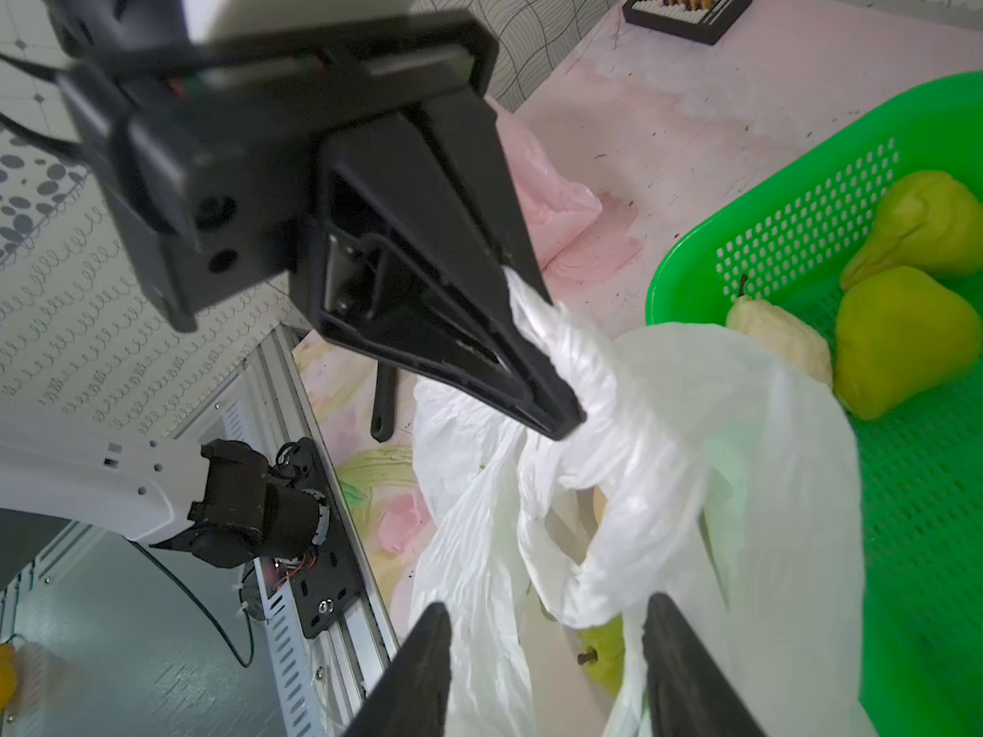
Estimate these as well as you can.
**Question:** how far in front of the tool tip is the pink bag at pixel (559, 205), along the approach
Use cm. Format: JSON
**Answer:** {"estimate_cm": 36.4}

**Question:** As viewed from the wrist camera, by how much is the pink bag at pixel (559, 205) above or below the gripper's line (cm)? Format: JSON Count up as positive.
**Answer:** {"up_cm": 1.8}

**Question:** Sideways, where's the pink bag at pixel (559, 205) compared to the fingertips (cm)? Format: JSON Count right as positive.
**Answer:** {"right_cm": 1.2}

